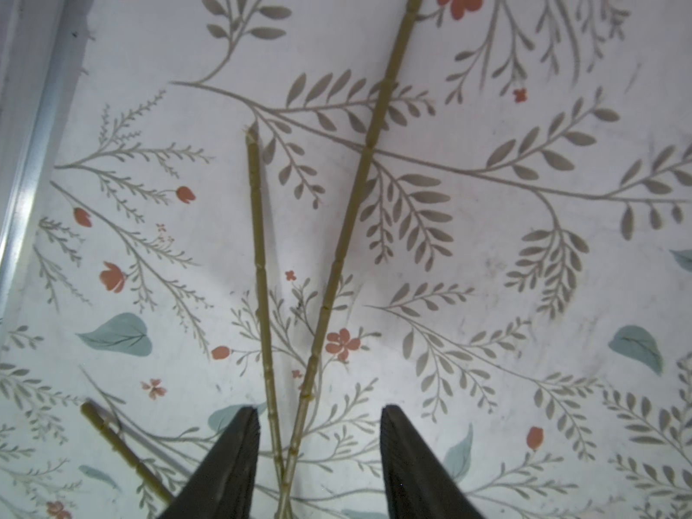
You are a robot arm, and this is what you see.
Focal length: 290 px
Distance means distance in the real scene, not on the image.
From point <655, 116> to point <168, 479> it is 22.9 centimetres.
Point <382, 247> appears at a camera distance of 10.4 centimetres.
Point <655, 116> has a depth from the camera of 9.1 centimetres.
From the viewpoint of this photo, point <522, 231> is 10.1 centimetres away.
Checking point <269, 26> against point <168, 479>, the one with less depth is point <269, 26>.
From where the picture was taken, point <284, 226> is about 10.3 centimetres away.
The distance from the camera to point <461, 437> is 12.2 centimetres.
